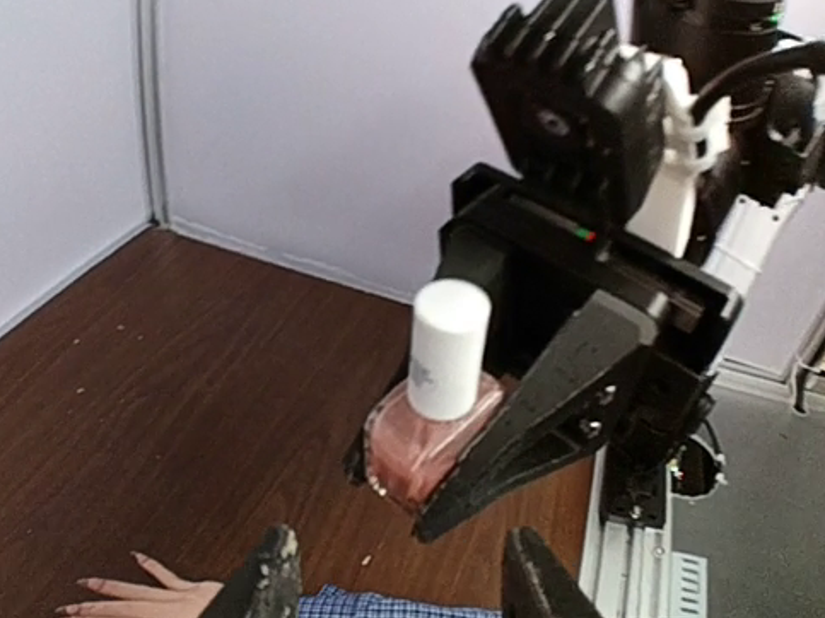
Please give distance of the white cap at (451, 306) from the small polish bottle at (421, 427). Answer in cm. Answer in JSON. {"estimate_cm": 4}
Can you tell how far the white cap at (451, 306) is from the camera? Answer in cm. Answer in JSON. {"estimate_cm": 12}
